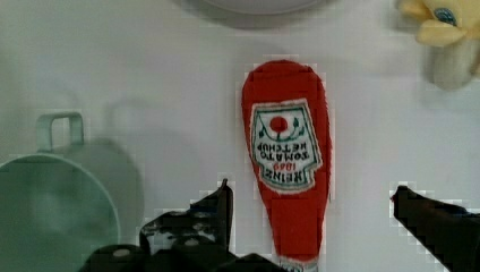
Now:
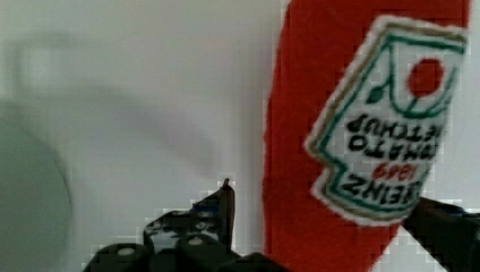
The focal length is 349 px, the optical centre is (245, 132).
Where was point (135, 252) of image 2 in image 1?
on the gripper
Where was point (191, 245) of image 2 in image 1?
on the gripper
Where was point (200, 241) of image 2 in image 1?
on the gripper
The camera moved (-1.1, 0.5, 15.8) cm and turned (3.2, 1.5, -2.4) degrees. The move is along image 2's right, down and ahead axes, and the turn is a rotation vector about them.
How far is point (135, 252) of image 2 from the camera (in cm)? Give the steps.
Same point in image 1: it moves with the camera, so can't triangulate
Depth by eye ≈ 9.6 cm
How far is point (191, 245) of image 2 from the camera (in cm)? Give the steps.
Same point in image 1: it moves with the camera, so can't triangulate
Depth by eye ≈ 10.0 cm
